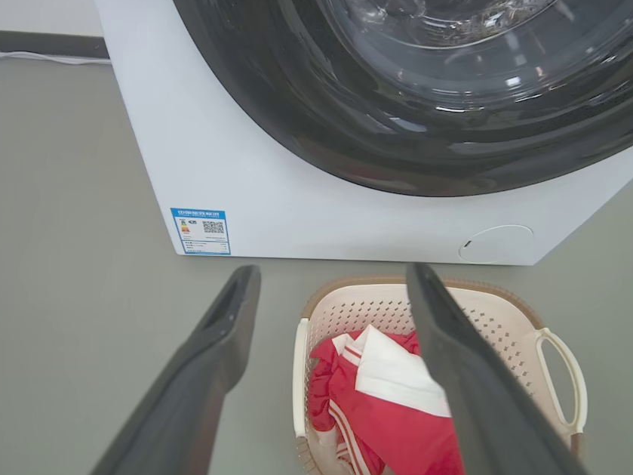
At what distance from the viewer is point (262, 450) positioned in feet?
1.480

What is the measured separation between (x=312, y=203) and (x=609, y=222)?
26.17 inches

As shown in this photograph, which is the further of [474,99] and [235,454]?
[235,454]

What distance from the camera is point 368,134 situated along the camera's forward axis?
0.362m

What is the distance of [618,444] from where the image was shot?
501mm

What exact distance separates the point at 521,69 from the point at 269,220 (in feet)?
1.136

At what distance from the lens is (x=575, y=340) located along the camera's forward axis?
0.578 metres

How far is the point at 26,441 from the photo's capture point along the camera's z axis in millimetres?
426

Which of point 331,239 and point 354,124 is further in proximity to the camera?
point 331,239

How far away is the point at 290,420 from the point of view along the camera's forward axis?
1.544ft

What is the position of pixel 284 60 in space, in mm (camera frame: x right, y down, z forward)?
(-27, -149, 302)

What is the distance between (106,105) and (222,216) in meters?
0.414

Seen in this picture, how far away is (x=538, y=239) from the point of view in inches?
22.08

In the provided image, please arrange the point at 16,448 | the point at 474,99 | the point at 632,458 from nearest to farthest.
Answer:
the point at 474,99
the point at 16,448
the point at 632,458

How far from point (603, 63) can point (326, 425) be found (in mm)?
478

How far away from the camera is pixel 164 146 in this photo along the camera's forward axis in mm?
405

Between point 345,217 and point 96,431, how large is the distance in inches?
15.55

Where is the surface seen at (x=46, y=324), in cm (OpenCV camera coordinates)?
(-35.4, 11.3, 49.5)

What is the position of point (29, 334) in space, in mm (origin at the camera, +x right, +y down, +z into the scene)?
(-369, 125, 486)

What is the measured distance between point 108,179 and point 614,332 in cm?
89.7

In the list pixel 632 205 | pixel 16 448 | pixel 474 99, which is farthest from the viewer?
pixel 632 205

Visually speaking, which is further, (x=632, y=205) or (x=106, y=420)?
(x=632, y=205)

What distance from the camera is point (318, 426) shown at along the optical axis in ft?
1.462
